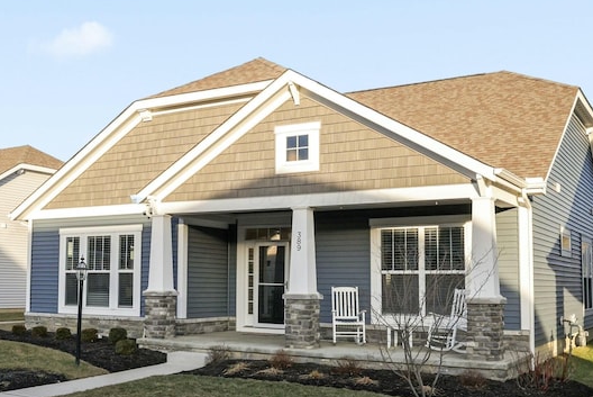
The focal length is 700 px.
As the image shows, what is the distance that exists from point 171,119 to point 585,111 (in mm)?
9553

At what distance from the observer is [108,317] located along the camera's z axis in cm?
1566

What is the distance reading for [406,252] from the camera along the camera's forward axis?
13018 mm

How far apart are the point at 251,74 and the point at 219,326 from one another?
18.5 feet

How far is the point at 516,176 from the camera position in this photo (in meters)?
11.5

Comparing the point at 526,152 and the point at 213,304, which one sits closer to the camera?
the point at 526,152

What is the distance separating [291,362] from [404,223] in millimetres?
3429

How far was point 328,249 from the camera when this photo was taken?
1395cm

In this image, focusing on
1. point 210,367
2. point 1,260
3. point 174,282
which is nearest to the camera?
point 210,367

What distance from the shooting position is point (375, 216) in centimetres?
1340

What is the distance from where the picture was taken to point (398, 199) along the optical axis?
11367mm

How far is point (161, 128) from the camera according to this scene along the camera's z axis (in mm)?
16287

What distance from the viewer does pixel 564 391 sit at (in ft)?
31.9

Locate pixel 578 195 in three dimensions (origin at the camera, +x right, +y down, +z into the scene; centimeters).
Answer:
(674, -8, 1648)

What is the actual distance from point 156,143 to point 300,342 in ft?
21.5

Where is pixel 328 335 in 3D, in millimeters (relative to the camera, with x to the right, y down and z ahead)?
(625, 2672, 13637)

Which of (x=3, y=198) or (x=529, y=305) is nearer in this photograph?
(x=529, y=305)

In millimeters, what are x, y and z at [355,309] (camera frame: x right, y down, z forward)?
(1124, 2119, 13305)

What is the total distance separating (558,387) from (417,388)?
6.99 feet

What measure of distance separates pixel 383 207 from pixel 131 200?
534 centimetres

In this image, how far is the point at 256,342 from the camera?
12962 millimetres

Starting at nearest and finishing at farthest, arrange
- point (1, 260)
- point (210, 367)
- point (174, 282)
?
1. point (210, 367)
2. point (174, 282)
3. point (1, 260)
